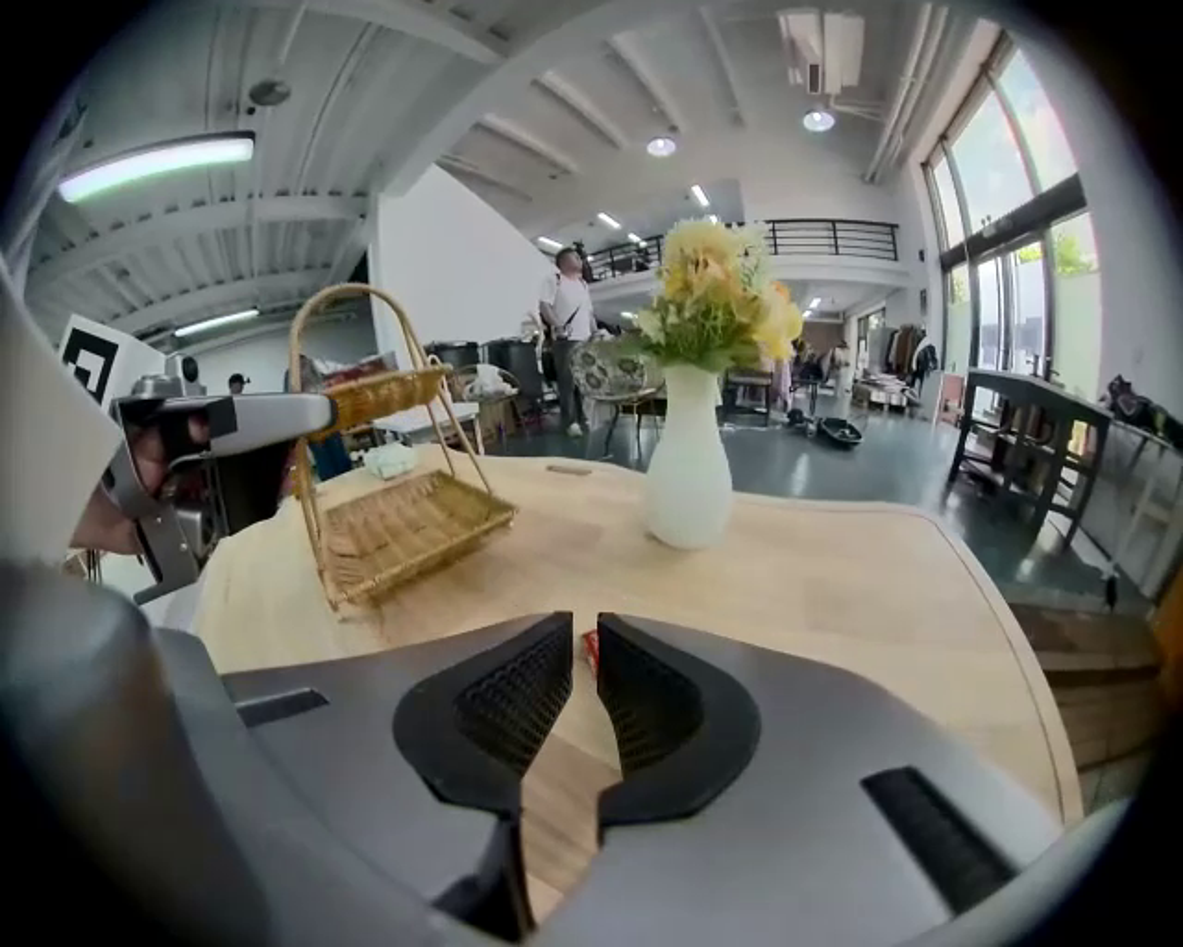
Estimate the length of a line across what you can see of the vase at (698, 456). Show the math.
Actual size ≈ 7.4 cm
Edges: (653, 456), (725, 456)
Size in the image = 725 − 653 = 72 px
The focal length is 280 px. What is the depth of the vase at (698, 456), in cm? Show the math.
Depth = focal length × actual size / size in the image = 280 × 7.4 / 72 = 28.8 cm
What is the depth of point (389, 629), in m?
0.217
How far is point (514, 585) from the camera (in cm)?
27.6
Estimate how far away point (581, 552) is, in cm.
32.1
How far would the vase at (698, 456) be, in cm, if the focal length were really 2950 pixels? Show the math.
Depth = focal length × actual size / size in the image = 2950 × 7.4 / 72 = 303.2 cm
